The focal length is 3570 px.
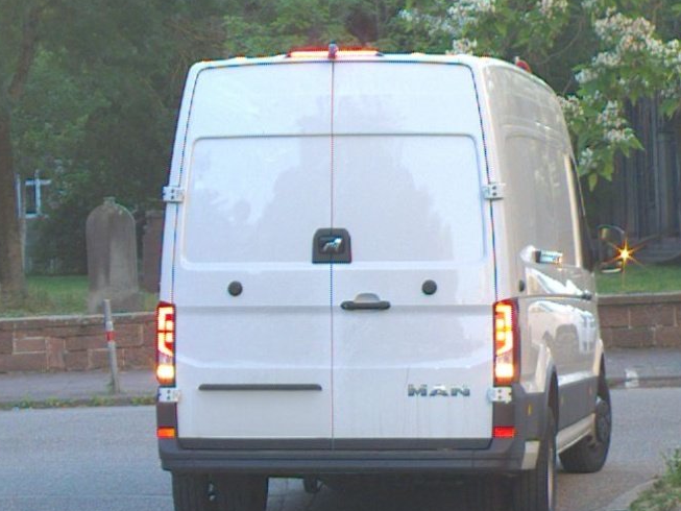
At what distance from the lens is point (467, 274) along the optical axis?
59.5ft

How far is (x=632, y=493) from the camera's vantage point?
2254cm

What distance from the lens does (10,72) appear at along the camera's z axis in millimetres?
59172

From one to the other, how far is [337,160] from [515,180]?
0.91 metres

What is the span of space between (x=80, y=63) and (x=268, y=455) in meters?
47.0

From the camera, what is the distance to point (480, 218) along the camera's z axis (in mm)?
18145

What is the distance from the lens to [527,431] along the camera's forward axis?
18.1m

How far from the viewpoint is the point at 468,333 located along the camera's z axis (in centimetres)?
1811

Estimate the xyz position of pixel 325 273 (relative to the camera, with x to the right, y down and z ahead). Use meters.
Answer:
(-0.07, 0.09, 18.21)

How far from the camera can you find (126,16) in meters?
54.1

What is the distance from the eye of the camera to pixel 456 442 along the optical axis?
18.1 meters

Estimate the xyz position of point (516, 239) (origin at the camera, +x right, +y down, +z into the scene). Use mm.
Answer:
(892, -81, 18121)

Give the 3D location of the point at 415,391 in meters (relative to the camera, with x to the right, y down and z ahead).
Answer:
(0.38, 0.69, 18.14)

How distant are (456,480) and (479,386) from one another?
1.64 feet

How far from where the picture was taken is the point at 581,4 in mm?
36032

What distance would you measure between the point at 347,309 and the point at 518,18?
59.6 feet
